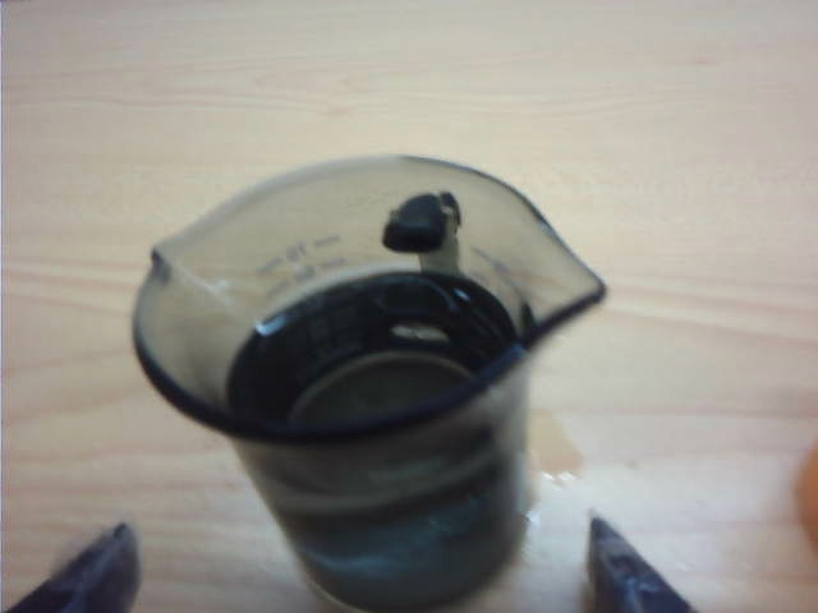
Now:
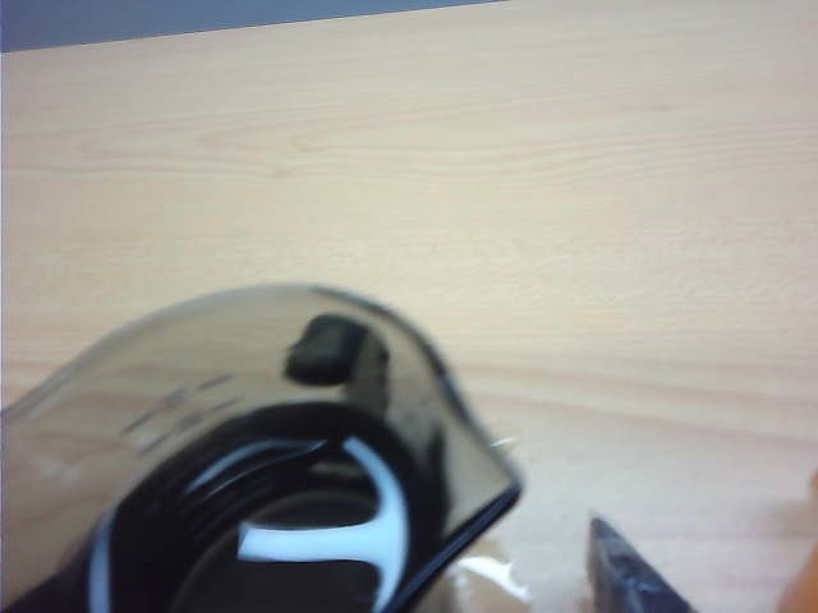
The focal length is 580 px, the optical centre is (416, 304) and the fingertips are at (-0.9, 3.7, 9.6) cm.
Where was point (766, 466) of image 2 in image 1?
[791, 362]
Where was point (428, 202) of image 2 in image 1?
[478, 139]
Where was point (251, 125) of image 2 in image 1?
[303, 68]
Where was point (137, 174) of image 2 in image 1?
[198, 108]
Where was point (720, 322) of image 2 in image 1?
[754, 247]
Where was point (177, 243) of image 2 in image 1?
[241, 168]
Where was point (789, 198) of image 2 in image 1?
out of view
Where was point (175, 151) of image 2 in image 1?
[235, 90]
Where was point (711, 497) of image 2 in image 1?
[740, 384]
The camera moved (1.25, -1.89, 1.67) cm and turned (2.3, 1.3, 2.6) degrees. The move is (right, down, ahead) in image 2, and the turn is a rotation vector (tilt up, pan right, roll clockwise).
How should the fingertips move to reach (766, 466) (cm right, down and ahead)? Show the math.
In image 1: (791, 362)
Lens distortion: small
Without the rotation = (791, 362) rotated by (-2.3, -1.3, -2.6) degrees = (777, 368)
Parallax in y = 368 - 466 = -98 px
Pixels from centre = 368 - 304 = 64 px
Depth = (focal length * move down - pixels from centre * move ahead) / parallax = (580 * (-1.89) - 64 * 1.67) / (-98) = (-1096.2 - 106.88) / (-98) = -1203.08 / (-98) = 12.3 cm
Right of the camera = (x - centre x) * depth / focal length = (766 - 416) * 12.3 / 580 = 7.4 cm
Down from the camera = (y - centre y) * depth / focal length = (466 - 304) * 12.3 / 580 = 3.4 cm
Offset = (right, down, depth) - fingertips = (7.4, 3.4, 12.3) - (-0.9, 3.7, 9.6) = (8.3, -0.3, 2.7) cm
Between the fingers? no
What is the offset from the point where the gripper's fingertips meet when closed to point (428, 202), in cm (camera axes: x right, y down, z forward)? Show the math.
In image 1: (478, 139)
Lens distortion: small
Without the rotation = (478, 139) rotated by (-2.3, -1.3, -2.6) degrees = (457, 162)
Parallax in y = 162 - 202 = -40 px
Pixels from centre = 162 - 304 = -142 px
Depth = (focal length * move down - pixels from centre * move ahead) / parallax = (580 * (-1.89) - (-142) * 1.67) / (-40) = (-1096.2 - (-237.14)) / (-40) = -859.06 / (-40) = 21.5 cm
Right of the camera = (x - centre x) * depth / focal length = (428 - 416) * 21.5 / 580 = 0.4 cm
Down from the camera = (y - centre y) * depth / focal length = (202 - 304) * 21.5 / 580 = -3.8 cm
Offset = (right, down, depth) - fingertips = (0.4, -3.8, 21.5) - (-0.9, 3.7, 9.6) = (1.3, -7.5, 11.9) cm
Between the fingers? no
